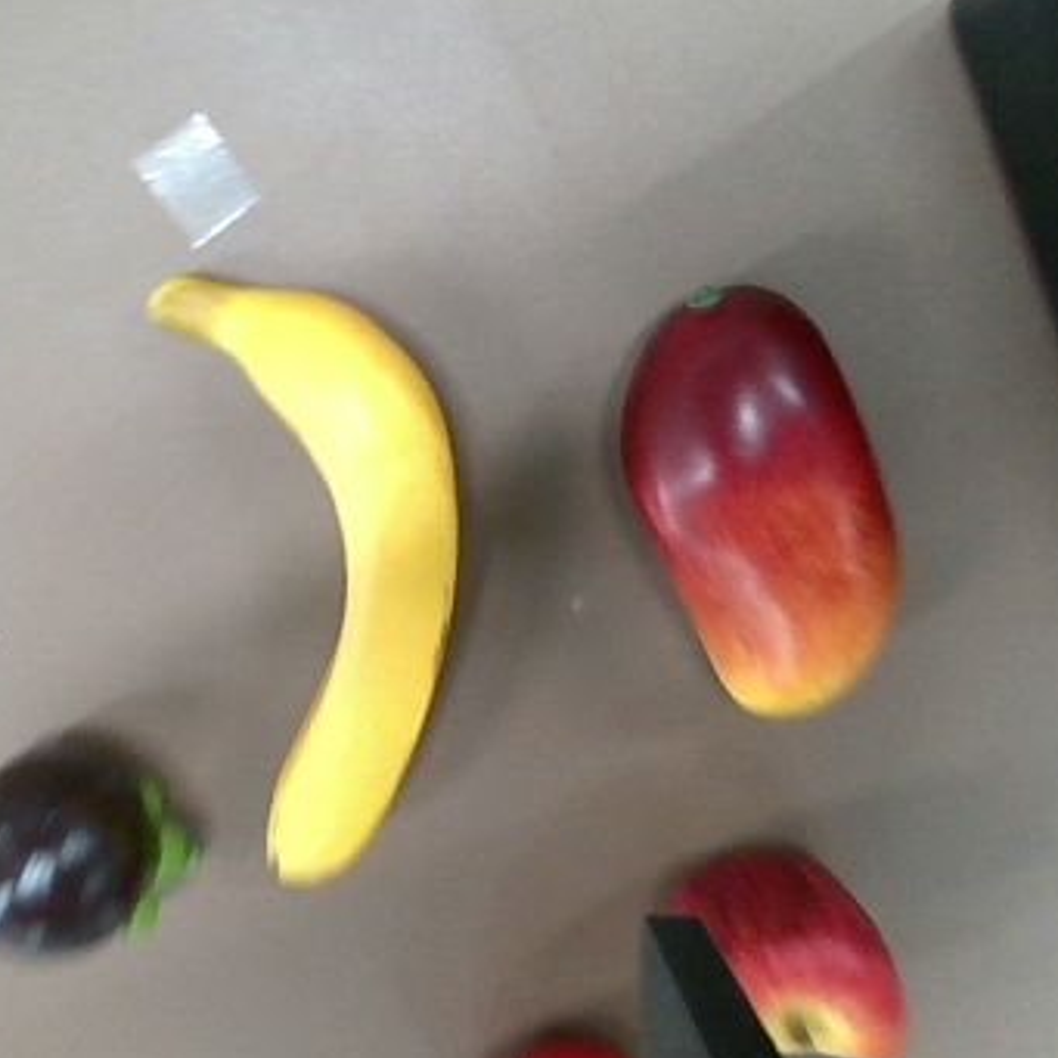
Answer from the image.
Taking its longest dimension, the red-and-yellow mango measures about 0.112 m.
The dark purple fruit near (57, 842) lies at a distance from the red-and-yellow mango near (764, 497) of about 0.222 m.
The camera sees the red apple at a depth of 0.339 m.
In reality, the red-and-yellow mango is 0.061 m wide.
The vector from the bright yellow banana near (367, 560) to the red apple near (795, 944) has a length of 0.163 m.
